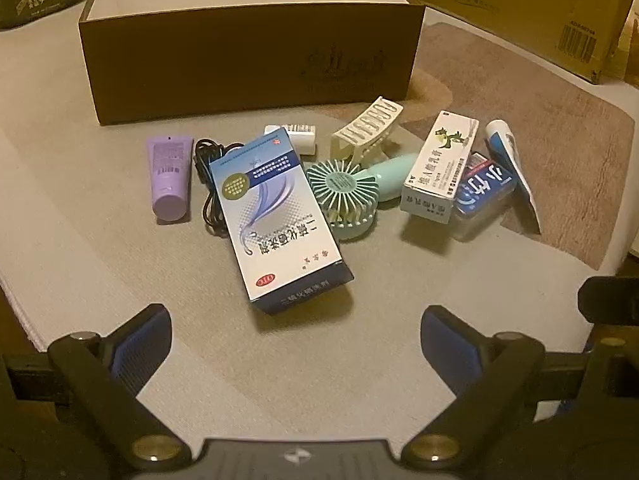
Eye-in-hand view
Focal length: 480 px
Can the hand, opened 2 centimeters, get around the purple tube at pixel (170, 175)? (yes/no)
no
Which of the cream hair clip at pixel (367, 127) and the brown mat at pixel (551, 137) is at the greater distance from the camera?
brown mat
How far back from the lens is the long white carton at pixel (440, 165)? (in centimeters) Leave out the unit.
36.4
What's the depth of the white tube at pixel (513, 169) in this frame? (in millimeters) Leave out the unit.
408
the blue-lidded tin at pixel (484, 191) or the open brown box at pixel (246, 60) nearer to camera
blue-lidded tin
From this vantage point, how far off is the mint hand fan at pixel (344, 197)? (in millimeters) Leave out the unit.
366
